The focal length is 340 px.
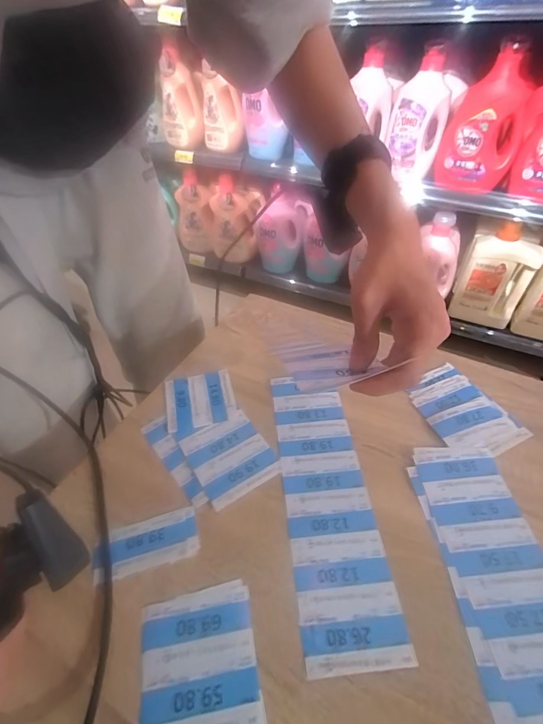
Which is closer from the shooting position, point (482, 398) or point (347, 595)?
point (347, 595)

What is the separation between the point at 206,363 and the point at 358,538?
0.27 m

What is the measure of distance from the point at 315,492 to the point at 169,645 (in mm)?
165

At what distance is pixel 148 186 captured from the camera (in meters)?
0.43

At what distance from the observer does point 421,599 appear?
0.894 ft

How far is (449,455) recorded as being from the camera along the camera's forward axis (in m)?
0.35

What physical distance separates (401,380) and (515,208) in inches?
42.65

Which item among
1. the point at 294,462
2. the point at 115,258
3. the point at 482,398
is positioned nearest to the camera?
the point at 294,462

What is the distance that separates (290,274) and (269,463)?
3.609ft

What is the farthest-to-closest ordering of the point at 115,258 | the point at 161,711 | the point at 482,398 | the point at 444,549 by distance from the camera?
the point at 115,258 → the point at 482,398 → the point at 444,549 → the point at 161,711

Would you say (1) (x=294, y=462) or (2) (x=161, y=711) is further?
(1) (x=294, y=462)

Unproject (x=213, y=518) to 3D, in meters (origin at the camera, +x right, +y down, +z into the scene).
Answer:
(-0.054, 0.145, 0.315)

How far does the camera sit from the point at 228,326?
0.51 m

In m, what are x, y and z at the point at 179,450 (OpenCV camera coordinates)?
(-0.099, 0.095, 0.364)

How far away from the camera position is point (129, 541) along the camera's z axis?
302 mm

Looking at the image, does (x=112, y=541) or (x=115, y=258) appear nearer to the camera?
(x=112, y=541)

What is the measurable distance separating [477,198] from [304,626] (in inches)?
47.81

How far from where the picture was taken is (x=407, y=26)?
2.893ft

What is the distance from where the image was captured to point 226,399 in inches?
16.11

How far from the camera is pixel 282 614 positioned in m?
0.27

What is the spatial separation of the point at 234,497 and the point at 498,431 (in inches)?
11.60

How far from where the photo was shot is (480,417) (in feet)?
1.25

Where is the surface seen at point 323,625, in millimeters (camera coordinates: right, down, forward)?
(39, 201, 261)
